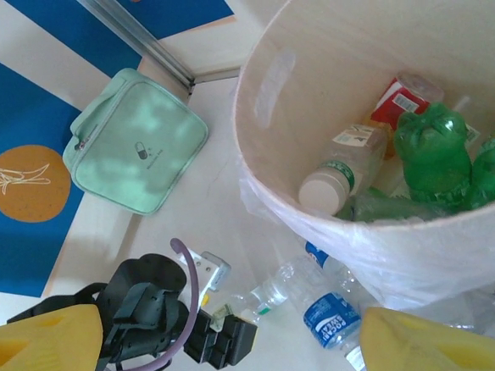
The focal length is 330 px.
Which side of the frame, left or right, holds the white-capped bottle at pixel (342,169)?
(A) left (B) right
(B)
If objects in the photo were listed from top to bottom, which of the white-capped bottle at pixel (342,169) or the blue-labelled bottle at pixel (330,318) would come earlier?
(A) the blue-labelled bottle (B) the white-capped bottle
(B)
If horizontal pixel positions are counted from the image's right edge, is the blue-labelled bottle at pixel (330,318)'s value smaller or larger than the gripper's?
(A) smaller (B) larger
(A)
